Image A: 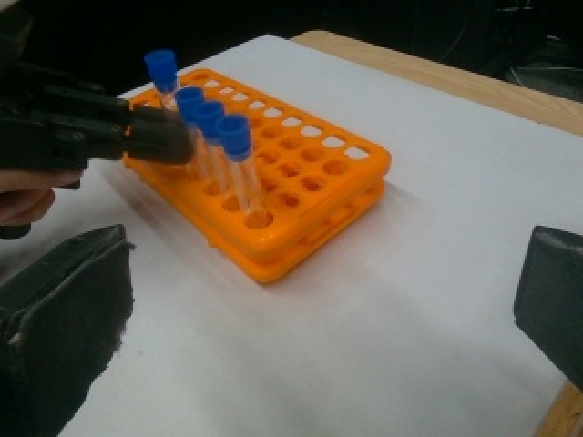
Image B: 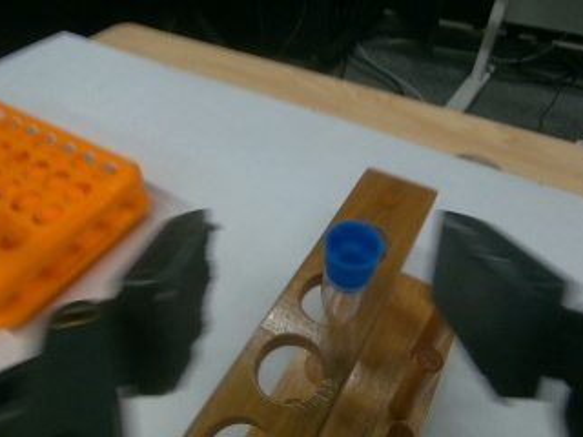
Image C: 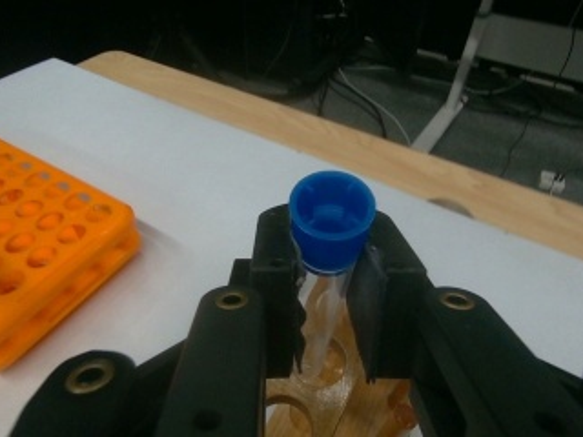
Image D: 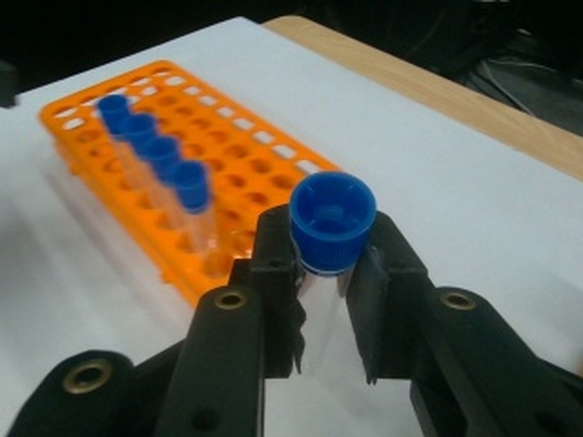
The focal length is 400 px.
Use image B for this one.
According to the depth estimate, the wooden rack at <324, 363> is 13 centimeters from the camera.
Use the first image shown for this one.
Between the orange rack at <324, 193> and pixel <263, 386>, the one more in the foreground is pixel <263, 386>.
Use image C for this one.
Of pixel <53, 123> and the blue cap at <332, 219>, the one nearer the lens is the blue cap at <332, 219>.
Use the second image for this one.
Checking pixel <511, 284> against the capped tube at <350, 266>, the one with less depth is pixel <511, 284>.
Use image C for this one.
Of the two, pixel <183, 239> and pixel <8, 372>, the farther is pixel <183, 239>.
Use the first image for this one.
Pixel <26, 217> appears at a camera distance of 26 centimeters.
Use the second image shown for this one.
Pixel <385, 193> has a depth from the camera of 18 centimeters.
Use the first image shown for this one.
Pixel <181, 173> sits 28 centimeters from the camera.
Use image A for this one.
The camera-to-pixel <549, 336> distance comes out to 8 centimeters.
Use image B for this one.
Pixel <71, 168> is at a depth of 26 centimeters.
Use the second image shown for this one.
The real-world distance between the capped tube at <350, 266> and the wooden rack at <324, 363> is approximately 4 centimeters.
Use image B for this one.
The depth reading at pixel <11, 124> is 31 centimeters.
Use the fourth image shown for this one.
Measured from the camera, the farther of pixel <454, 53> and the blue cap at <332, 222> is pixel <454, 53>.
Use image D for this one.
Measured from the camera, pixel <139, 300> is 25 centimeters away.
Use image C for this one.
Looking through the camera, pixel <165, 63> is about 152 centimeters away.
